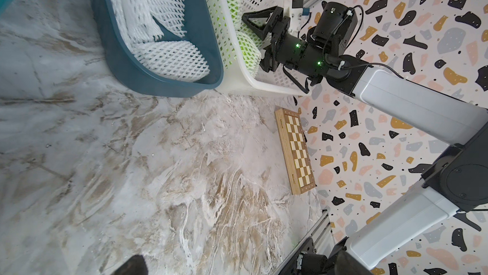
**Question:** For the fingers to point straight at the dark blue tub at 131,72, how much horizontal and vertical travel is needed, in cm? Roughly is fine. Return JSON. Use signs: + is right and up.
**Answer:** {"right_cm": -13, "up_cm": 7}

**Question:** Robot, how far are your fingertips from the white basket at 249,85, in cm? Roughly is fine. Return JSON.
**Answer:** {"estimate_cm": 27}

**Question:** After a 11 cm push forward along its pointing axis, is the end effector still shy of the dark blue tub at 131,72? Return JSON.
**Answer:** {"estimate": true}

